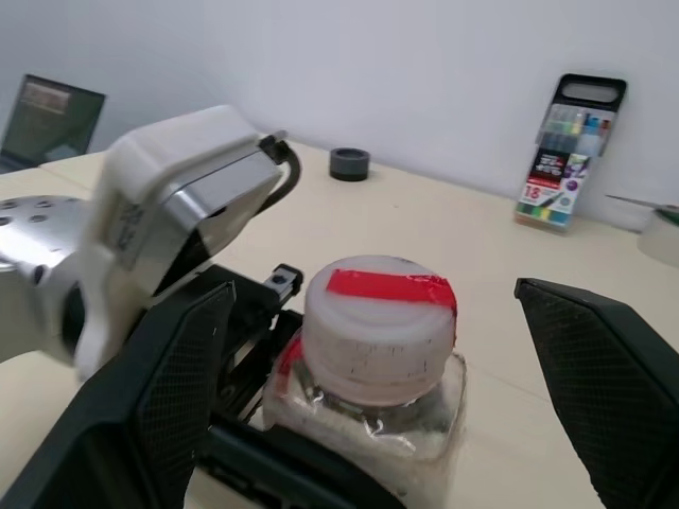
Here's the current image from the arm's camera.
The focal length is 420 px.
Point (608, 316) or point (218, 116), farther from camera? Point (218, 116)
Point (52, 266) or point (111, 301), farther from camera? Point (52, 266)
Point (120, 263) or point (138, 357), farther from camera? Point (120, 263)
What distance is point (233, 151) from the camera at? Roughly 4.8 inches
